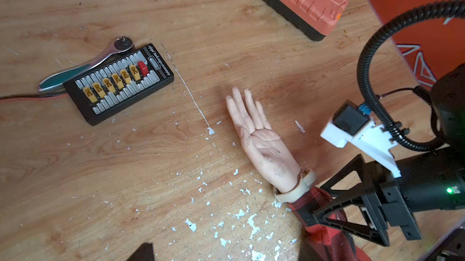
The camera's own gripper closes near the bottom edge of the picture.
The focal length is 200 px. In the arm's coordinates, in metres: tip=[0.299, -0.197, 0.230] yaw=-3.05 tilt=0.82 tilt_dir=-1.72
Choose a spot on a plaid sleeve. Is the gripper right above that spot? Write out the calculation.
Plaid sleeve: pixel (331, 242)
Going straight down, the gripper lands at: (188, 224)
Offset right in the picture ≈ 0.203 m
Offset up in the picture ≈ -0.025 m
Picture right, in the arm's axes = (cos(yaw), sin(yaw)) = (cos(-3.05), sin(-3.05)) = (-0.996, -0.091)
Picture up, in the arm's axes = (-sin(yaw), cos(yaw)) = (0.091, -0.996)
Move = offset right × picture right + offset up × picture up = 0.203 × (-0.996, -0.091) + (-0.025) × (0.091, -0.996) = (-0.204, 0.006) m
Goal = tip + move = (0.299, -0.197) + (-0.204, 0.006) = (0.095, -0.191) m
Distance to move = √((-0.204)² + 0.006²) = 0.204 m
Lined up (within 0.02 m)? 0.204 ≥ 0.02, so no
